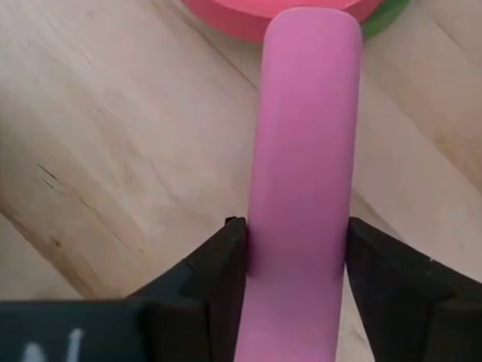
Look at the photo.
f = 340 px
(1) Measured directly from the gripper's fingertips, is the pink bar more than 1.2 cm away?
Solution: yes
(2) which way vertically in the image should the gripper go to back away from the pink stapler, down or up?
Solution: down
